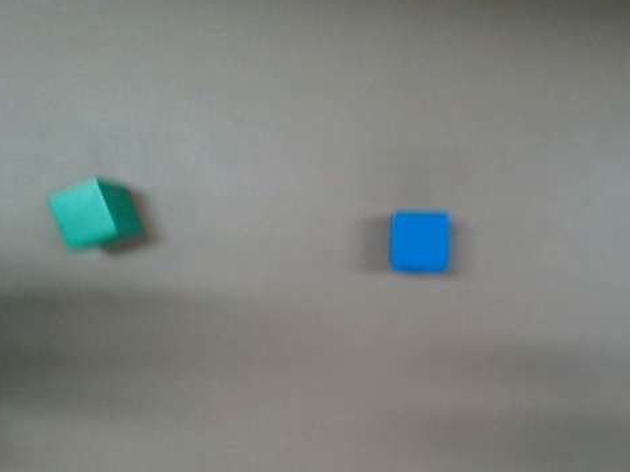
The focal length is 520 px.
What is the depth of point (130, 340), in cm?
51.1
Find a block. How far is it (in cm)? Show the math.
Location: (94, 212)
Endpoints: (59, 227), (130, 200)
Span in pixels = √((130 − 59)² + (227 − 200)²) = 76 px
Actual span ≈ 6.4 cm
Depth = focal length × actual span / span in pixels = 520 × 6.4 / 76 = 43.8 cm
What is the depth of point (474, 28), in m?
0.466
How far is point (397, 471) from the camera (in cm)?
52.9
